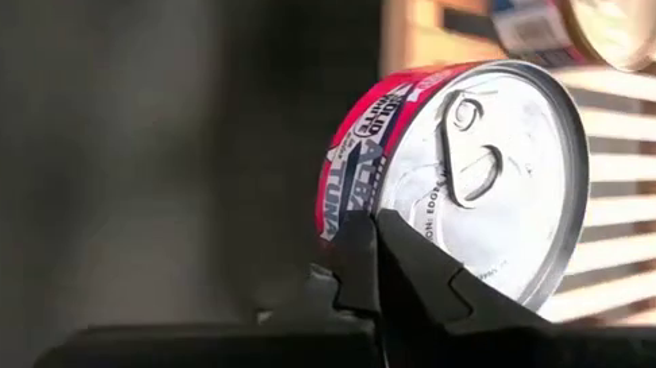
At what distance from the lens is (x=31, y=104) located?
26.1 cm

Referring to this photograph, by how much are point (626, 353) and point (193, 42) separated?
318 mm

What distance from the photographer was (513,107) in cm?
12.9

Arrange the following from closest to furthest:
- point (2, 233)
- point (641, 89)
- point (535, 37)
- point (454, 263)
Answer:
1. point (454, 263)
2. point (535, 37)
3. point (2, 233)
4. point (641, 89)

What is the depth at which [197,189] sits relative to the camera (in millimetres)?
317

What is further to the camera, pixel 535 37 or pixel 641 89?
pixel 641 89

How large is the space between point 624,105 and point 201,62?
11.31 inches

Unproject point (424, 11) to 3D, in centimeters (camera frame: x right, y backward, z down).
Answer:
(4.3, -19.3, -7.7)

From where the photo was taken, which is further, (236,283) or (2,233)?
(236,283)

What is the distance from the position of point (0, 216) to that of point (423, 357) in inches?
11.12

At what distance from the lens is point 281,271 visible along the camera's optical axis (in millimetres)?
355

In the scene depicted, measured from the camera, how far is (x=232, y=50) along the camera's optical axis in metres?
0.322

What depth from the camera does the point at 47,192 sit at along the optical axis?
0.269 metres

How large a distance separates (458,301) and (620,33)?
0.196 meters

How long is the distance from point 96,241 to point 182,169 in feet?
0.238

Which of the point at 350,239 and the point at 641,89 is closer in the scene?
the point at 350,239

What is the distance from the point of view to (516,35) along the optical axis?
20.7 centimetres

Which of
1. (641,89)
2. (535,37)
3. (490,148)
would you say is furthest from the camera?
(641,89)

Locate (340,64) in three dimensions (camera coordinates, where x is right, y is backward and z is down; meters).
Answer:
(0.011, -0.370, -0.103)

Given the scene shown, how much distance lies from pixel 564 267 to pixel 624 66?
0.113 meters

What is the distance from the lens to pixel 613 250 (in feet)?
0.929

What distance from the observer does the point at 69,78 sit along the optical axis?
0.883 ft

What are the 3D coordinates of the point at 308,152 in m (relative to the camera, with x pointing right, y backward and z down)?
(-0.016, -0.360, -0.026)
